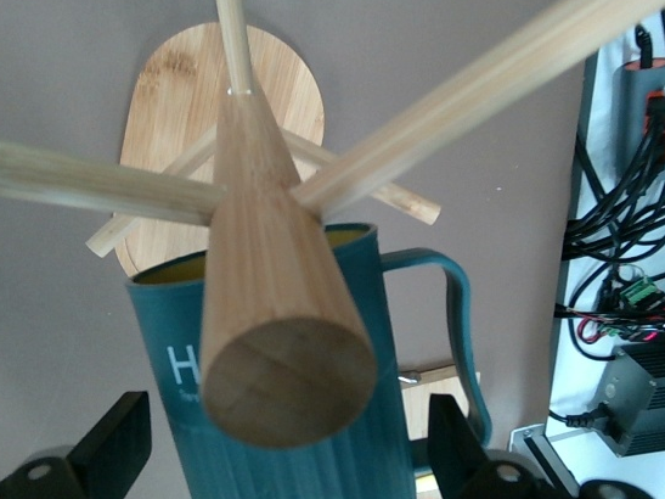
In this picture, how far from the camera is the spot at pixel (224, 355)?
about 60 mm
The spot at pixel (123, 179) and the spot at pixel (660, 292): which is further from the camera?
the spot at pixel (660, 292)
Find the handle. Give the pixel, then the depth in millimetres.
(461, 324), 181 mm
